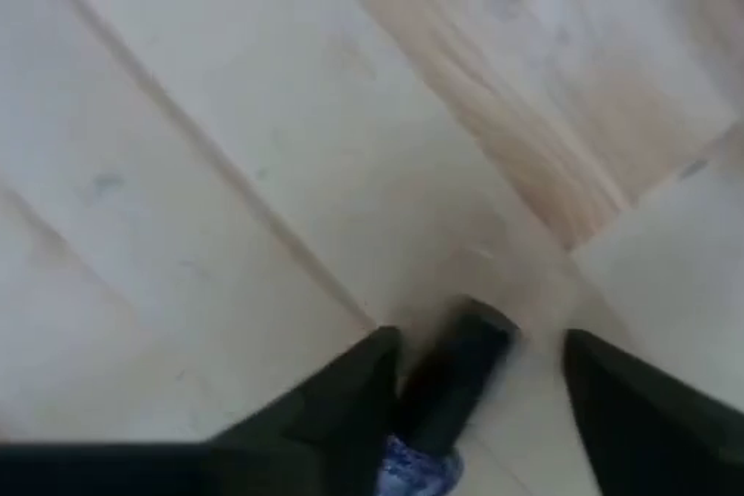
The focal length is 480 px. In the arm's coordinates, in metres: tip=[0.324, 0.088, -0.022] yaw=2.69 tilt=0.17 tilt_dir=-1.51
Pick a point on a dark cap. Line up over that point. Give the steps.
Dark cap: pixel (458, 368)
Spot straight below the gripper: (480, 346)
Gap right in the picture ≈ -0.005 m
Gap up in the picture ≈ 0.001 m
Picture right, in the arm's axes = (cos(yaw), sin(yaw)) = (cos(2.69), sin(2.69)) = (-0.900, 0.436)
Picture up, in the arm's axes = (-sin(yaw), cos(yaw)) = (-0.436, -0.900)
Move = gap right × picture right + gap up × picture up = -0.005 × (-0.900, 0.436) + 0.001 × (-0.436, -0.900) = (0.004, -0.003) m
Target = tip + move = (0.324, 0.088) + (0.004, -0.003) = (0.328, 0.085) m
Distance to move = √(0.004² + (-0.003)²) = 0.005 m
Already lined up (within 0.02 m)? 0.005 < 0.02, so yes
